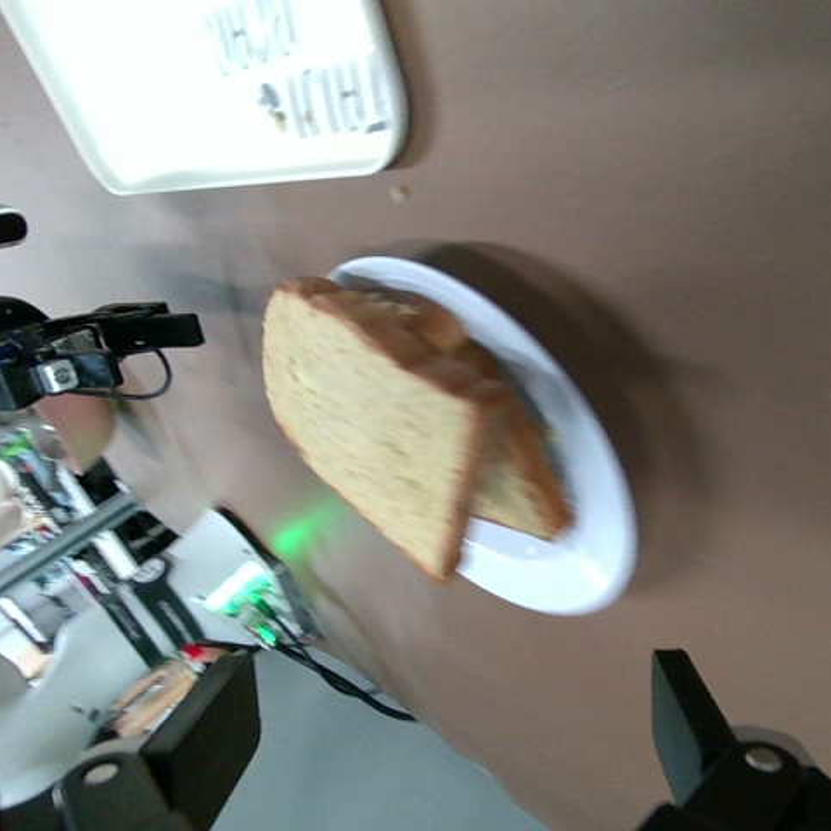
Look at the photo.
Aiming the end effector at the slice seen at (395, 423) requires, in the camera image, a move up.
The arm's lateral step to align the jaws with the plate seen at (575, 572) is 5.1 centimetres right.
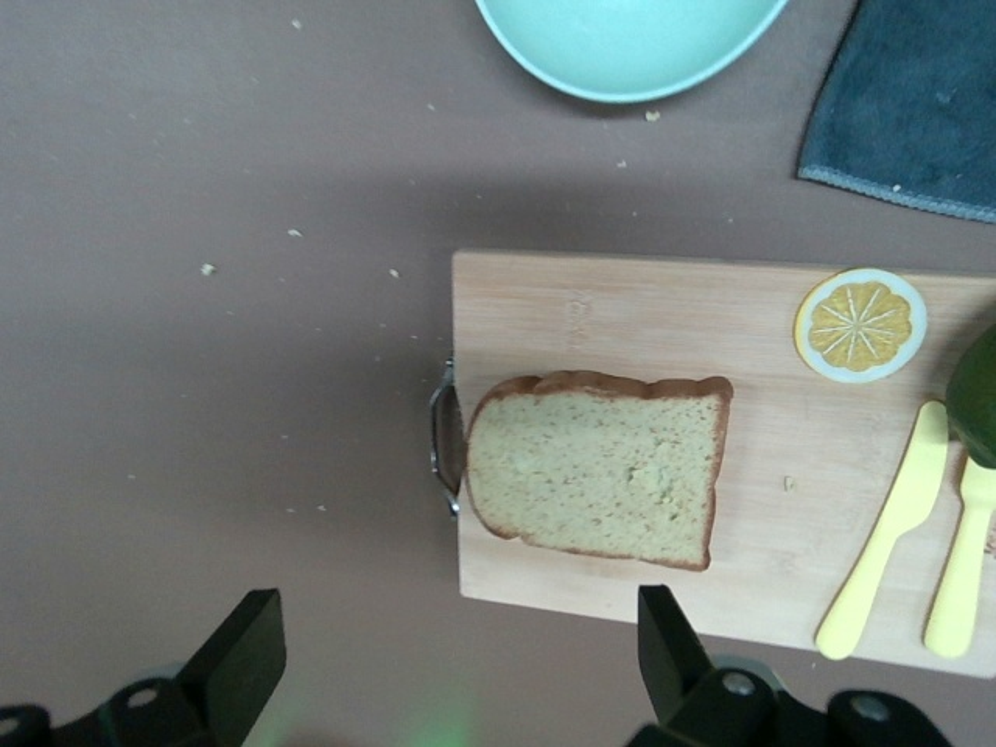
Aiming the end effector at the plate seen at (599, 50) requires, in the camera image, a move up.
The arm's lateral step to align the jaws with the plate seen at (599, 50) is 5.5 centimetres right.
